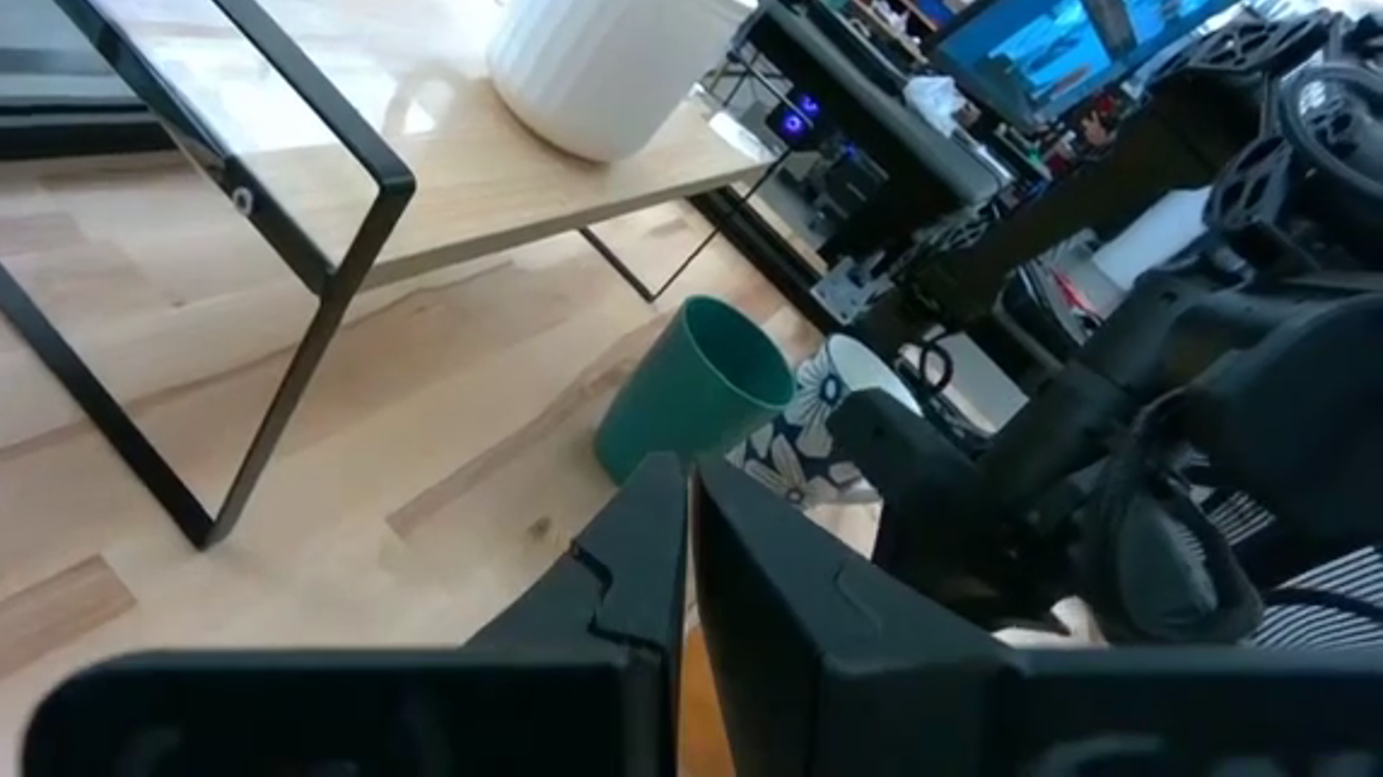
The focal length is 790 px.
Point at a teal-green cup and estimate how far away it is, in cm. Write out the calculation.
Position in the image: (710, 387)
Edges: (639, 368), (738, 441)
Size in pixels = √((738 − 639)² + (441 − 368)²) = 123 px
Real size ≈ 6.1 cm
Depth = focal length × real size / size in pixels = 790 × 6.1 / 123 = 39.2 cm
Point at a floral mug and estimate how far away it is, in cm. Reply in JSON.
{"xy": [790, 459], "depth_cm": 46.7}
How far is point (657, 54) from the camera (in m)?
0.298
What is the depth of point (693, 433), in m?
0.383
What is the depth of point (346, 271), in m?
0.195
